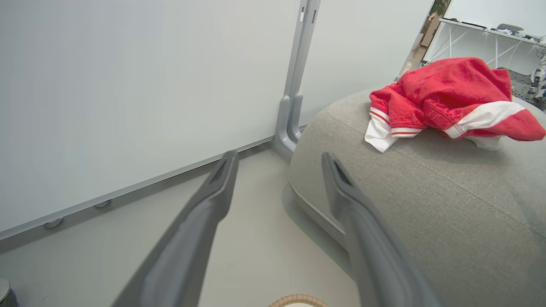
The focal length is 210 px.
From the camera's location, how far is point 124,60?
1.193ft

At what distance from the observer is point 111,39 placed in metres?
0.335

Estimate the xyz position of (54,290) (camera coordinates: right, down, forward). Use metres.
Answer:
(-0.424, 0.278, 0.365)

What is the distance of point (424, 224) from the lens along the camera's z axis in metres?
0.323

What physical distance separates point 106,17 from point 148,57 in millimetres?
84

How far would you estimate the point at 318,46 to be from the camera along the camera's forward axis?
2.272ft

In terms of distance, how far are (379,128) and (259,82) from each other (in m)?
0.362

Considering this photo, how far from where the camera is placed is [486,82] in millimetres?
303

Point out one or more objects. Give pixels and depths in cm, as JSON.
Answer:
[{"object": "seat", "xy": [427, 205], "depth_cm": 31.9}, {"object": "grey post", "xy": [294, 85], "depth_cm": 72.0}, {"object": "clothing", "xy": [447, 98], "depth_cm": 31.2}]

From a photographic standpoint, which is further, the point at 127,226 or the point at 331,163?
the point at 127,226

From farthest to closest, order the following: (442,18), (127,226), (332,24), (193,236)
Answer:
(442,18) → (332,24) → (127,226) → (193,236)

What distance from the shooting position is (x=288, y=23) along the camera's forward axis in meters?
0.565

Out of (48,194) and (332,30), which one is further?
(332,30)

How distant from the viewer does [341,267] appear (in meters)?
0.504

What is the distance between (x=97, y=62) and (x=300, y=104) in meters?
0.592

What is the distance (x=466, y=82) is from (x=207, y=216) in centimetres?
41.5

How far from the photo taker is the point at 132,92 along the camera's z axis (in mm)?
399

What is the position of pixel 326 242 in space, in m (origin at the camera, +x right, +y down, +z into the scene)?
(0.141, 0.256, 0.553)
